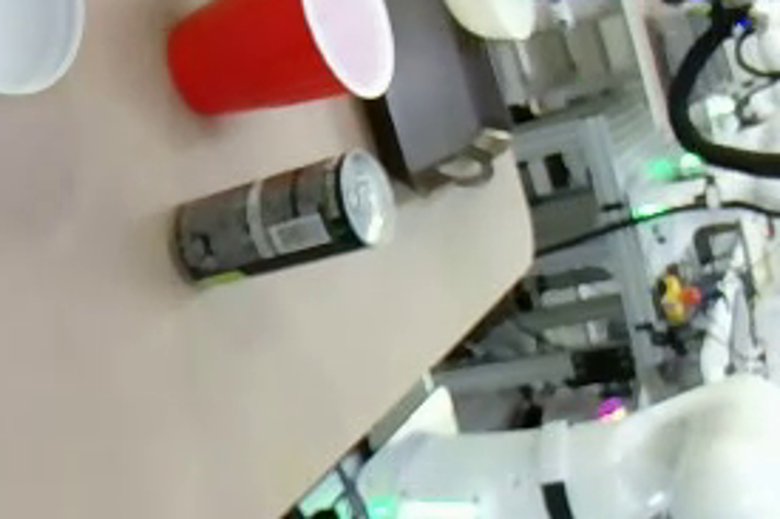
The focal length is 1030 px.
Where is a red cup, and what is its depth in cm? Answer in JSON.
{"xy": [299, 35], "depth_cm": 51.9}
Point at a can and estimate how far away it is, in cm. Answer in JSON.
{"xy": [324, 208], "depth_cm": 50.2}
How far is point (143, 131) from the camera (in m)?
0.56
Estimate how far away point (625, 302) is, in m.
2.38
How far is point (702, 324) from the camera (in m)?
2.35
